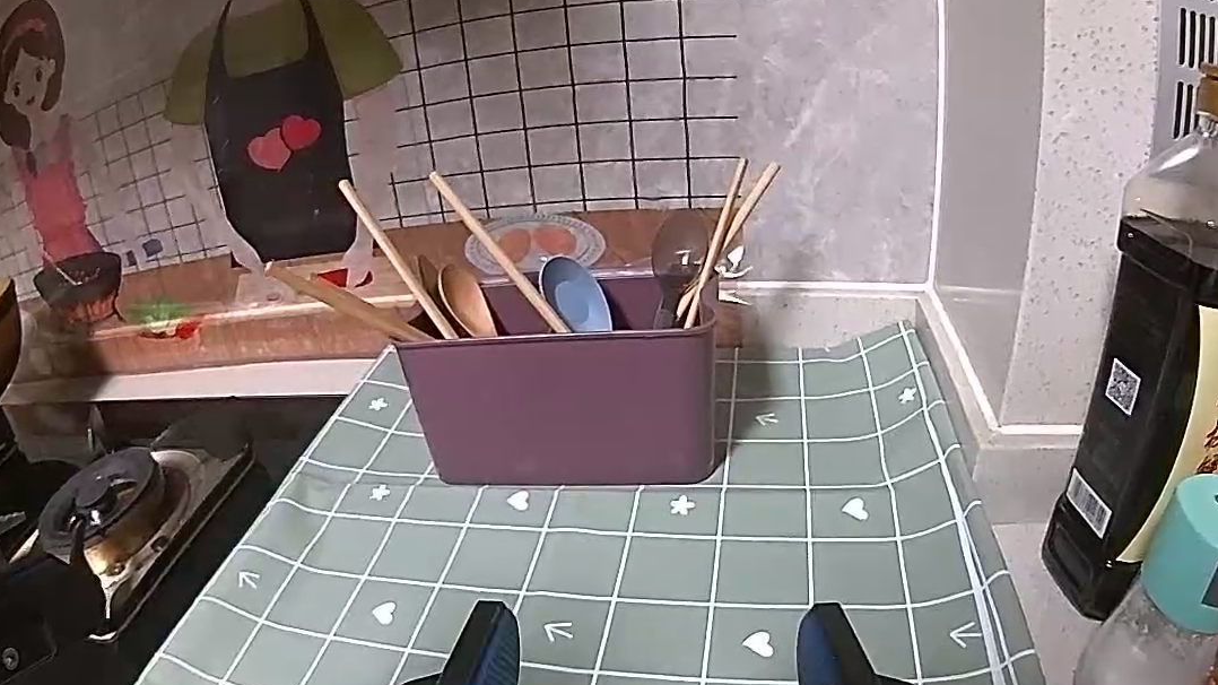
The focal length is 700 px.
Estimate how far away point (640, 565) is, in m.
0.369
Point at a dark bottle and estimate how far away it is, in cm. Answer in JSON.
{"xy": [1210, 228], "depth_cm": 21.8}
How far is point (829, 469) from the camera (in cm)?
42.2
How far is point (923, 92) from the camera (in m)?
0.428
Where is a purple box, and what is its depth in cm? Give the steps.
Position in the image: (532, 407)
Edges: (407, 381), (714, 379)
Apparent size = √((714 − 407)² + (381 − 379)²) = 307 px
Actual size ≈ 18.1 cm
Distance from the camera = focal length × actual size ÷ apparent size = 700 × 18.1 ÷ 307 = 41.3 cm
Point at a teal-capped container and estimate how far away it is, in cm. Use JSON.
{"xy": [1141, 672], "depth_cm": 22.4}
